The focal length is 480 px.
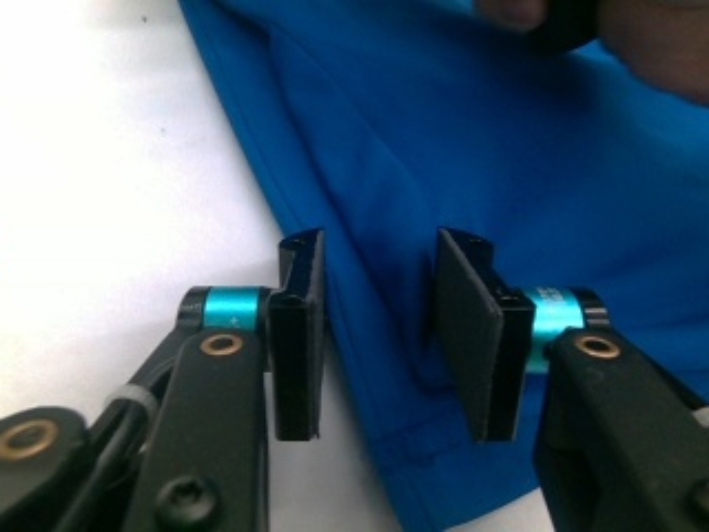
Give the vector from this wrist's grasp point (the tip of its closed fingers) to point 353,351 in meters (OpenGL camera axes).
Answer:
(-0.007, -0.015, 0.014)

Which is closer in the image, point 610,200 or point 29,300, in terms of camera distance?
point 29,300

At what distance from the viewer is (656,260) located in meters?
0.127

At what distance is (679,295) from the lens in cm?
12.1

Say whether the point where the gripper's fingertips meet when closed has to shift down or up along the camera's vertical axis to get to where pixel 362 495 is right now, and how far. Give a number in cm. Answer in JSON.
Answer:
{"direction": "down", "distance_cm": 4.4}

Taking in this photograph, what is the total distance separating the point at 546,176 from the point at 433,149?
34 mm

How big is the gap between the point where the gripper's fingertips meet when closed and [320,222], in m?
0.019

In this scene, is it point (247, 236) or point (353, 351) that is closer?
point (353, 351)

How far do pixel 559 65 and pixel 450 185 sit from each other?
8.2cm

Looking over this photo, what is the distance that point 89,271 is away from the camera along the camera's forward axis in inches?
4.24

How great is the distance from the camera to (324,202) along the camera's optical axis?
117mm

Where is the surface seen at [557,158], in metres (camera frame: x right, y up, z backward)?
(0.060, 0.032, -0.145)

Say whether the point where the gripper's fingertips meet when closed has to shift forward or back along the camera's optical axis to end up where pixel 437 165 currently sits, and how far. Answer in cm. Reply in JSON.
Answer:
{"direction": "forward", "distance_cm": 1.8}

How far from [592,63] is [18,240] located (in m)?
0.191

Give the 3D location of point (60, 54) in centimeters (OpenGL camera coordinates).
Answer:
(-8.7, 6.3, -13.9)

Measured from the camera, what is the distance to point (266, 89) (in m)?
0.137

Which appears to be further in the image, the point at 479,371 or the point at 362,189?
the point at 362,189

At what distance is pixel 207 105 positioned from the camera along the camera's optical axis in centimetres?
13.9

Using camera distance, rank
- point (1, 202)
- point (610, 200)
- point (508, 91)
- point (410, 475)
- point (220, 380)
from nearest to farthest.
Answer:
point (220, 380), point (410, 475), point (1, 202), point (610, 200), point (508, 91)

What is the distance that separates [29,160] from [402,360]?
105 mm

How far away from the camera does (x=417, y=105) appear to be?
0.471 ft

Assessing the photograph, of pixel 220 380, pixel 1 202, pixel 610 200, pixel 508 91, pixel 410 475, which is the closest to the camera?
pixel 220 380

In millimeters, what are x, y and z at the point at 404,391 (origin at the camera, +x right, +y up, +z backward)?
(10, -25, -96)

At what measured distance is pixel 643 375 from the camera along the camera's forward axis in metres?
0.064

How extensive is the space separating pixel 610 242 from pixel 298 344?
0.094 meters

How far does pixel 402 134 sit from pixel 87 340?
0.309 feet

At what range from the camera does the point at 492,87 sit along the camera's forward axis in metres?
0.158
